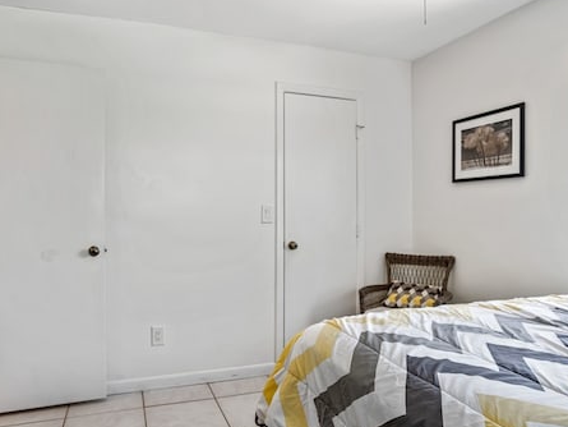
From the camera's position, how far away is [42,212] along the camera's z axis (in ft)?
7.00

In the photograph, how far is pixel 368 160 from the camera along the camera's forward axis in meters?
3.15

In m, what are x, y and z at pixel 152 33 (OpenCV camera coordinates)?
(-0.86, -1.17, 2.52)

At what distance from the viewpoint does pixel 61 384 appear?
216cm

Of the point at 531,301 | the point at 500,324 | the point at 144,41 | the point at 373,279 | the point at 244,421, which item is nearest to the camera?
the point at 500,324

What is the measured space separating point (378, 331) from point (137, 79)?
6.97 ft

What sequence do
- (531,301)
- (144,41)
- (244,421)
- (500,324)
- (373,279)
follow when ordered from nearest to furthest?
1. (500,324)
2. (531,301)
3. (244,421)
4. (144,41)
5. (373,279)

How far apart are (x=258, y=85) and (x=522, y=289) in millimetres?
2133

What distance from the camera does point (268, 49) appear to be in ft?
9.24

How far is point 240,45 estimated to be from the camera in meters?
2.74

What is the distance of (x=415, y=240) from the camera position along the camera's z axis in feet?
10.8

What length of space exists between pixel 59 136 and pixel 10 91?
0.33 metres

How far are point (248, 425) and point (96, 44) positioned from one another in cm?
242

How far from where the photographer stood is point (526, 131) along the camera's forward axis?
247cm

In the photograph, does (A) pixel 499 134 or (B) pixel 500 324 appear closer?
(B) pixel 500 324

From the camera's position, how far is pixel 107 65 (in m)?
2.41

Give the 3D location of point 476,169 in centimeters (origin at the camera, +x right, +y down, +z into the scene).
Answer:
(130, -30, 278)

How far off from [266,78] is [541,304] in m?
2.11

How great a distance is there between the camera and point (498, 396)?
0.80 metres

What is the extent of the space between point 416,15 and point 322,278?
185 cm

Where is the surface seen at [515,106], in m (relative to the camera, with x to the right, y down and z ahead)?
(1.40, -0.65, 2.52)

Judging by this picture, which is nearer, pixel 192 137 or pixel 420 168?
pixel 192 137

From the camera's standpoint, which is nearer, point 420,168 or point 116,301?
point 116,301
